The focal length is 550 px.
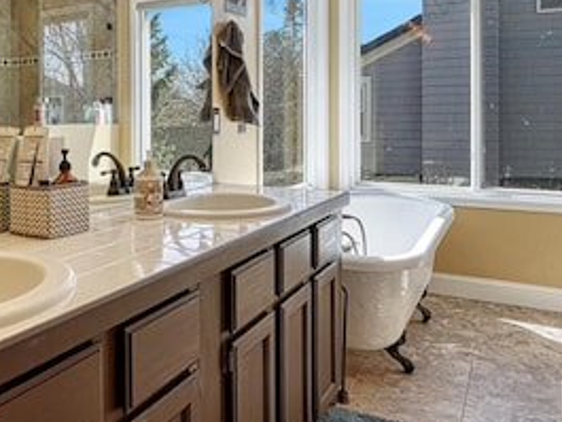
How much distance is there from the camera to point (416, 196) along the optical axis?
395 cm

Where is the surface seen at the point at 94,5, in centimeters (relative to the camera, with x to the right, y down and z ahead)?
(-60, -66, 163)

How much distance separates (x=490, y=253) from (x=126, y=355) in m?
3.20

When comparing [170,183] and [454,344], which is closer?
[170,183]

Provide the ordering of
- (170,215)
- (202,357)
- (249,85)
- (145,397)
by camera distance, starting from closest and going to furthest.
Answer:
1. (145,397)
2. (202,357)
3. (170,215)
4. (249,85)

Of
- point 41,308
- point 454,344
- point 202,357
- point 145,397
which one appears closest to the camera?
point 41,308

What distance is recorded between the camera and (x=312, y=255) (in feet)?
6.66

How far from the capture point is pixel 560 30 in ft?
11.9

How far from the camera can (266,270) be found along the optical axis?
1.64 meters

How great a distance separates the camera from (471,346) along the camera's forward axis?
3.16 metres

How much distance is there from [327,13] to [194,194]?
2.26 m

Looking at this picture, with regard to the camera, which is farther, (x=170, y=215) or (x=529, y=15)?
(x=529, y=15)

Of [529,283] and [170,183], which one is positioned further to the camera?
[529,283]

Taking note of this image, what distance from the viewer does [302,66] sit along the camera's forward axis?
367 cm

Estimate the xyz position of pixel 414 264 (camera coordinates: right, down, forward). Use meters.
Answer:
(0.53, 0.20, 2.56)

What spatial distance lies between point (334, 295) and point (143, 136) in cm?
96

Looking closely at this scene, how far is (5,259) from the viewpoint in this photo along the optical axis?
1081mm

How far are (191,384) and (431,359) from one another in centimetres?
193

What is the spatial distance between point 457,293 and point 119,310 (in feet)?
10.7

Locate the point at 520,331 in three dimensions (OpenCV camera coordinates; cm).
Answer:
(123, 61, 340)

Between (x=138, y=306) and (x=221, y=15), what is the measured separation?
1.72m

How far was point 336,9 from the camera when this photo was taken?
3900 millimetres

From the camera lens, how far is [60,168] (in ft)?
4.56
